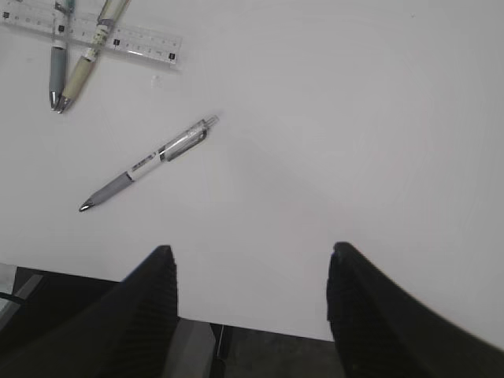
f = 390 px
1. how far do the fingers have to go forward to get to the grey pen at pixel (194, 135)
9.1in along the approach axis.
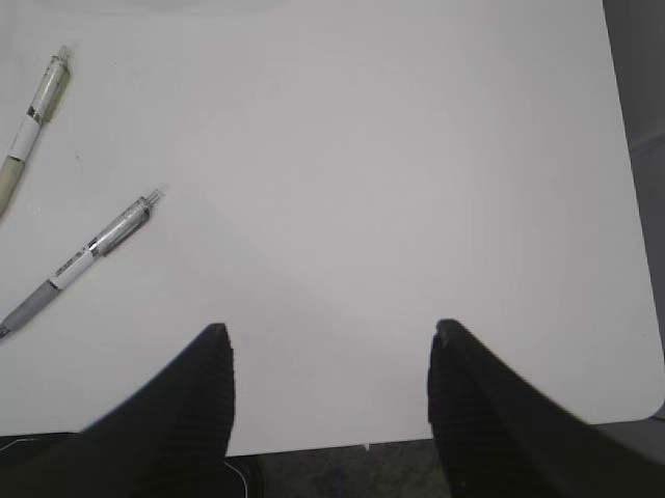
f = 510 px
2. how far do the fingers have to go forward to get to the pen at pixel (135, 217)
9.6in along the approach axis.
